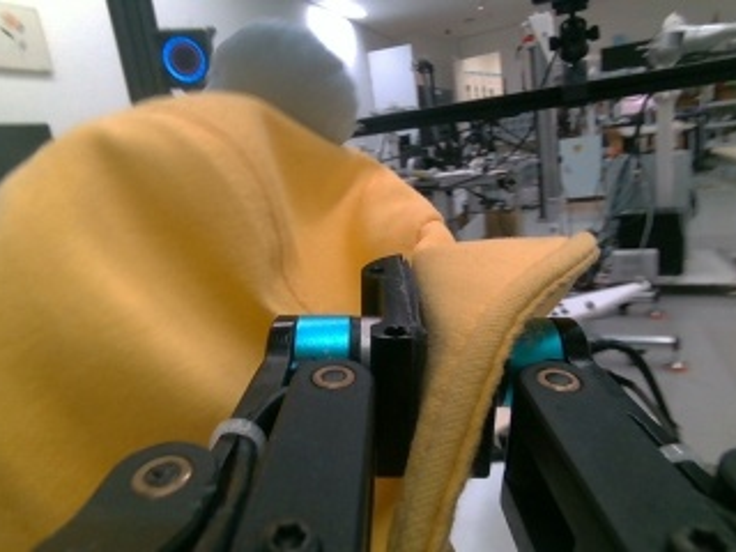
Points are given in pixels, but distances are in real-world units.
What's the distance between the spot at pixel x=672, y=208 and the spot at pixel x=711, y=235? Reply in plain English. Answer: ~2.9 ft
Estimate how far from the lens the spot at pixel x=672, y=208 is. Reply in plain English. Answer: I'd estimate 8.9 ft.
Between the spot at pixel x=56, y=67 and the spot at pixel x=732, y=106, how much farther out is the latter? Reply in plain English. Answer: Around 4.6 ft, I think.
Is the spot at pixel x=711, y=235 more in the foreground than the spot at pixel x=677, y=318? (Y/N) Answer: N.
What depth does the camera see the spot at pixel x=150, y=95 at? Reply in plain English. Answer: That's 4.1 ft.
